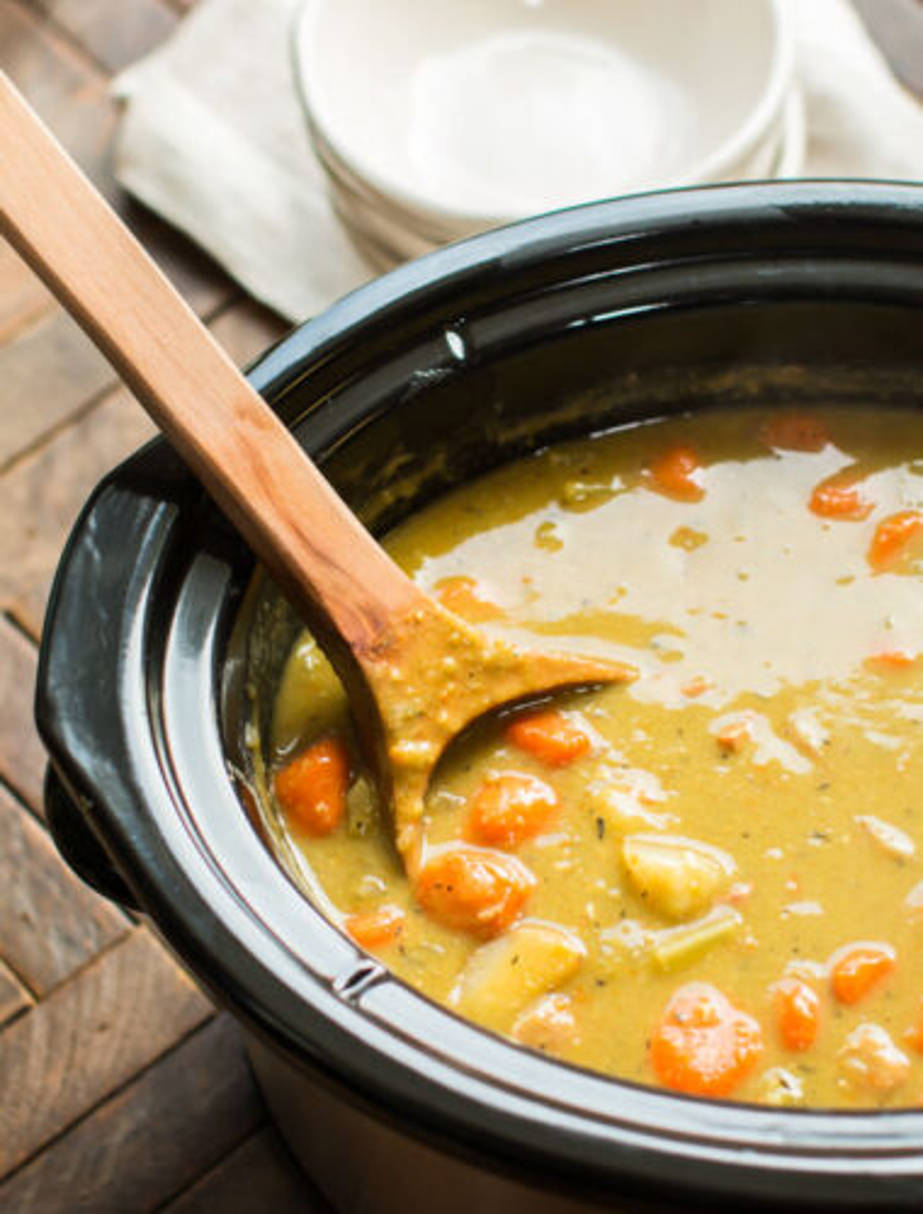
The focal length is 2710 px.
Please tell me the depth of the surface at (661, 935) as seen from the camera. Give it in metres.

From the lens, the surface at (661, 935) is about 0.63 m away.

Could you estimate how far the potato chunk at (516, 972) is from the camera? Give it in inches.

The estimated depth of the potato chunk at (516, 972) from the camera is 25 in.

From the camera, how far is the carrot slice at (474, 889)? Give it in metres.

In this image, the depth of the carrot slice at (474, 889) is roughly 0.63 m.

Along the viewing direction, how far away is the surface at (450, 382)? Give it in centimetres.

The camera is separated from the surface at (450, 382) by 67 cm.

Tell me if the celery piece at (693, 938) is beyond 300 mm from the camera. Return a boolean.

True

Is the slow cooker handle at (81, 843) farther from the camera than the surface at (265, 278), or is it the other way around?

Of the slow cooker handle at (81, 843) and the surface at (265, 278), the more remote from the camera is the surface at (265, 278).

